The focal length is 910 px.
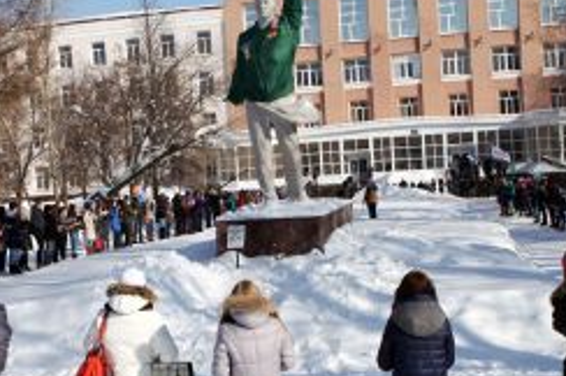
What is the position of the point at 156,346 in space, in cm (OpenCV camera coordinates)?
(-75, 94, 530)

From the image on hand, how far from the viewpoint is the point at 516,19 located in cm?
5989

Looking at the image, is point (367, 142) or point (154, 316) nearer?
point (154, 316)

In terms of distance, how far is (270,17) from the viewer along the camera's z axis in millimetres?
14692

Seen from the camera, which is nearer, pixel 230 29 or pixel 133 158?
pixel 133 158

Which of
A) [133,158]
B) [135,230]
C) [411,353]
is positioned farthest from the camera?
[133,158]

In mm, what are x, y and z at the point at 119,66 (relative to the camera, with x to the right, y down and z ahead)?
(-8337, -6167, 46379)

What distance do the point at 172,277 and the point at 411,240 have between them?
535 cm

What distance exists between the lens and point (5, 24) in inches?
876

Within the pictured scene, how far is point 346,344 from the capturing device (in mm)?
10024

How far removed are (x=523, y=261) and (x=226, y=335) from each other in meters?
10.00

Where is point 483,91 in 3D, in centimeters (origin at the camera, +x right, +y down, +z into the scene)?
(1309, -625, 6065)

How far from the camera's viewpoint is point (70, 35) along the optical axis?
220 ft

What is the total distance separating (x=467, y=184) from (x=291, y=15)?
34897 mm

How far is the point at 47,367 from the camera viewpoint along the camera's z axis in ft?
34.2

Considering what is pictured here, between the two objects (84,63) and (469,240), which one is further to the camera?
(84,63)

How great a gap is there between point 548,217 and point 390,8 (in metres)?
33.8

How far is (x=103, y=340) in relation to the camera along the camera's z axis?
5.30 meters

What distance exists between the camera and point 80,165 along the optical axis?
1656 inches

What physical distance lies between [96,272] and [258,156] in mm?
3287

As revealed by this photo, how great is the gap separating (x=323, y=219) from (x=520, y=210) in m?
21.6

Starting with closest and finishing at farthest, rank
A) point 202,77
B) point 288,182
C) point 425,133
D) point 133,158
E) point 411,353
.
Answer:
point 411,353 < point 288,182 < point 133,158 < point 202,77 < point 425,133

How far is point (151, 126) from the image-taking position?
3733 cm
